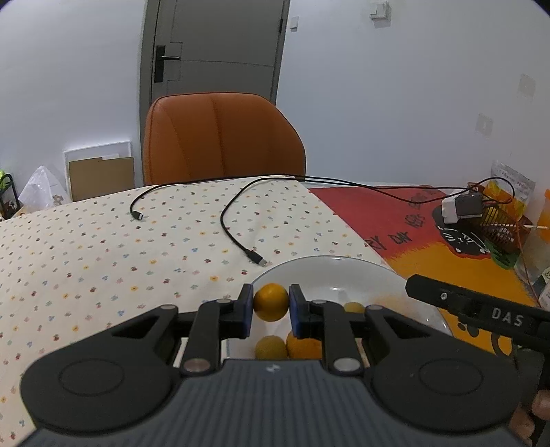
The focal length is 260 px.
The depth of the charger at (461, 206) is 44.5 cm.
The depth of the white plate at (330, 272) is 26.3 cm.
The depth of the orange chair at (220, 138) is 62.3 cm.
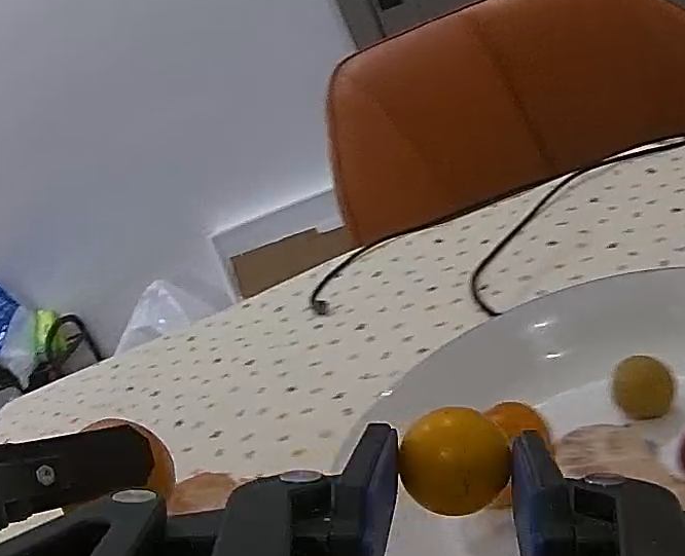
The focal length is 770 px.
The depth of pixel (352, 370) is 47.7 cm.
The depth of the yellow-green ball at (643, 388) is 29.2 cm.
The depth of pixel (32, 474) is 16.2 cm.
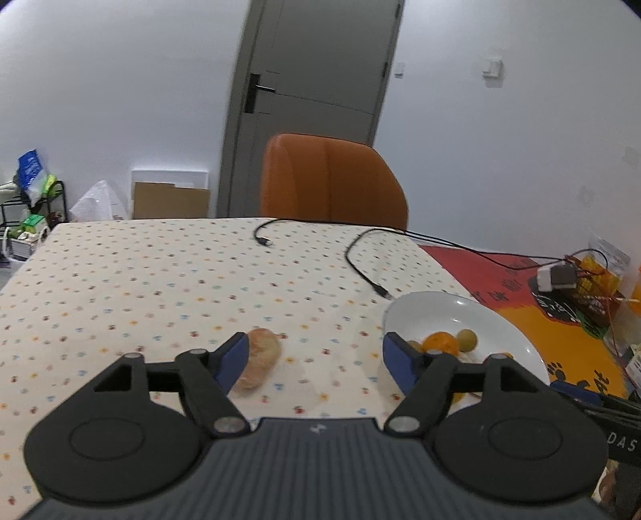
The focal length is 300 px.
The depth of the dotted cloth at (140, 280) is 31.7 cm.
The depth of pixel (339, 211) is 77.8 cm.
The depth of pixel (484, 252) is 64.4 cm.
